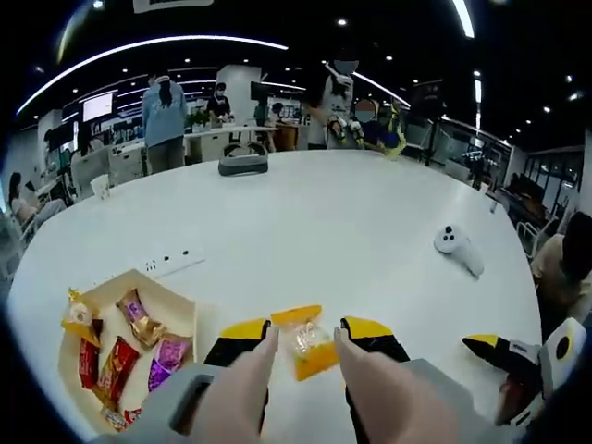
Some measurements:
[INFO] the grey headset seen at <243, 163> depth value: 22.4 inches
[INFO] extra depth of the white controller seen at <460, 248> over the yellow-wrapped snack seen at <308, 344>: 5.2 inches
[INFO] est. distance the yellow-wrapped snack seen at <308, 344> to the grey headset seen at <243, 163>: 21.6 inches
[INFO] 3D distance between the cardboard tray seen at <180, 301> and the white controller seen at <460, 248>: 17.4 inches
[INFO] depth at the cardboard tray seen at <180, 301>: 6.3 inches
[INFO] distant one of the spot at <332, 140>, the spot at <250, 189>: The spot at <332, 140>
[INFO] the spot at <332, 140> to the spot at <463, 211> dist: 37.3 inches
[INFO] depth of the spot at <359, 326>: 3.4 inches
